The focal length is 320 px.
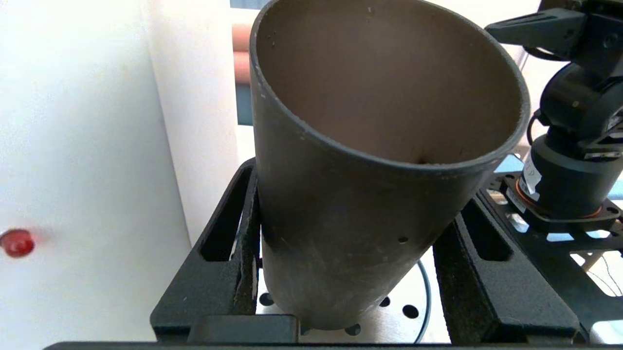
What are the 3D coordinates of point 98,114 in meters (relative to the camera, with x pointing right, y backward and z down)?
(-0.061, -0.089, -0.018)

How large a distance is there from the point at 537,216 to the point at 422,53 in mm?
310

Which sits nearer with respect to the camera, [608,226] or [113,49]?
[113,49]

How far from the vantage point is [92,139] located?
0.293 feet

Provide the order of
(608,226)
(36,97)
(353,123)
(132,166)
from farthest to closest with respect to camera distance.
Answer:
(608,226) > (353,123) > (132,166) > (36,97)

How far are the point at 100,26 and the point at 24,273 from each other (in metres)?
0.07

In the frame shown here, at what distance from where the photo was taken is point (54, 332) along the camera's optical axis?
10.7cm

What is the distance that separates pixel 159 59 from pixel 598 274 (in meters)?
0.42

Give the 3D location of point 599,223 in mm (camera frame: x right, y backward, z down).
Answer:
(317, -347, 52)

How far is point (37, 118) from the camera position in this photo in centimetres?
7.8

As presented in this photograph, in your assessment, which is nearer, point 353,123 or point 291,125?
point 291,125

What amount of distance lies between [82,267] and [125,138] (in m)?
0.05

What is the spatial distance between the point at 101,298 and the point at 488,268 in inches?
5.31

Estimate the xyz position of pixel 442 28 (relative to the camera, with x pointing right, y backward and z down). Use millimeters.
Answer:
(55, -134, -63)

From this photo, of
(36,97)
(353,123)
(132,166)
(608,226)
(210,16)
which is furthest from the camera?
(608,226)

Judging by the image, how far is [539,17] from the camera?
0.27 metres

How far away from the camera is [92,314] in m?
0.11

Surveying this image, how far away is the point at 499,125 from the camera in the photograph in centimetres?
11.0

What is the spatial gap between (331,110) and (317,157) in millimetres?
89

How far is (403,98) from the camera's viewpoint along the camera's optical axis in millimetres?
157

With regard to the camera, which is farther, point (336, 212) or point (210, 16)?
point (210, 16)

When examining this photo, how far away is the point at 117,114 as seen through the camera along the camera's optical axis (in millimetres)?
93

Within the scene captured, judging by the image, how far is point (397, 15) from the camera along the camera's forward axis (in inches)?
5.49
